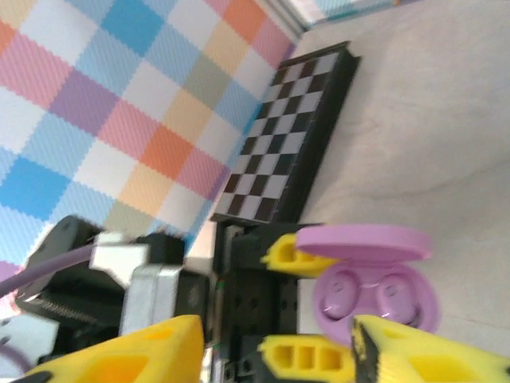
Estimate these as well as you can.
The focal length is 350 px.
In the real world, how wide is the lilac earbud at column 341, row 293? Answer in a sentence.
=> From the image, the width of the lilac earbud at column 341, row 293 is estimated at 0.6 inches.
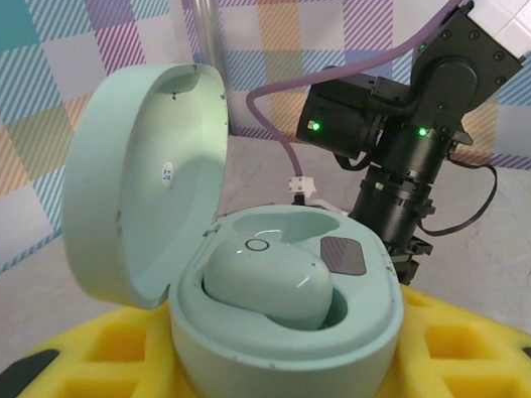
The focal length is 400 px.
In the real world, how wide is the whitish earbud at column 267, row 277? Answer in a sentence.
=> From the image, the width of the whitish earbud at column 267, row 277 is estimated at 0.5 inches.
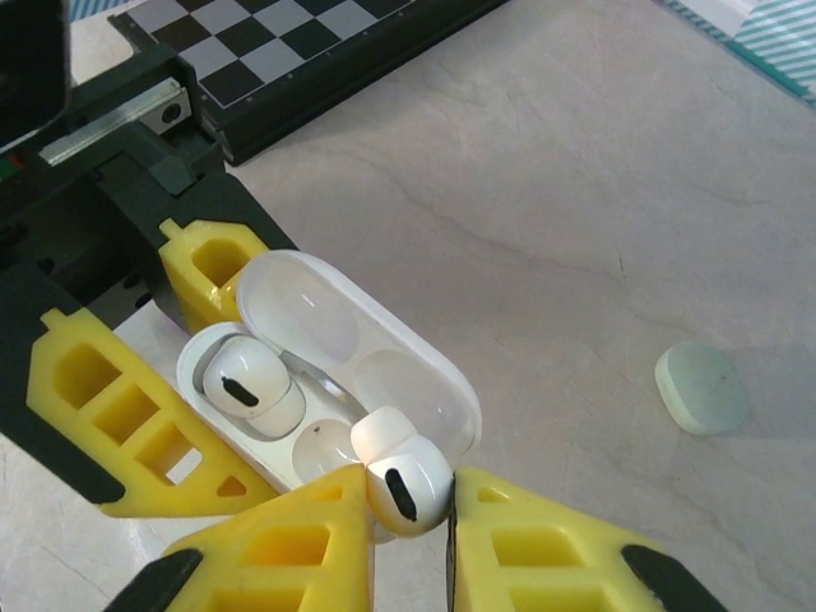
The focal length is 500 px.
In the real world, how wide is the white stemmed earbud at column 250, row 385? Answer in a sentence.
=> From the image, the width of the white stemmed earbud at column 250, row 385 is estimated at 0.5 inches.
